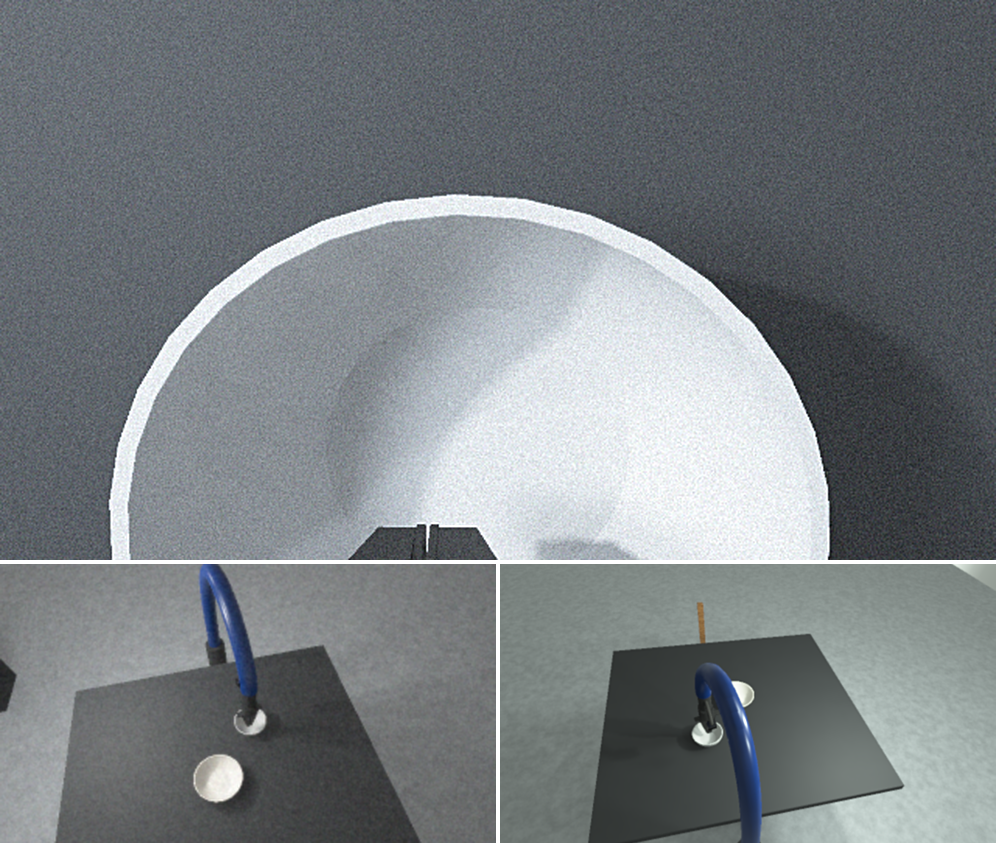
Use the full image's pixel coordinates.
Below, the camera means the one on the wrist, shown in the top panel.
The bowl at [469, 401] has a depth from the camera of 17.4 centimetres.
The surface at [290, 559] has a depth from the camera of 17.1 centimetres.
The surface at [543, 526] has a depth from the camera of 18.0 centimetres.
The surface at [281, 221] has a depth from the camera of 17.0 centimetres.
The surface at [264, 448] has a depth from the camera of 16.7 centimetres.
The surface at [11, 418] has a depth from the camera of 18.1 centimetres.
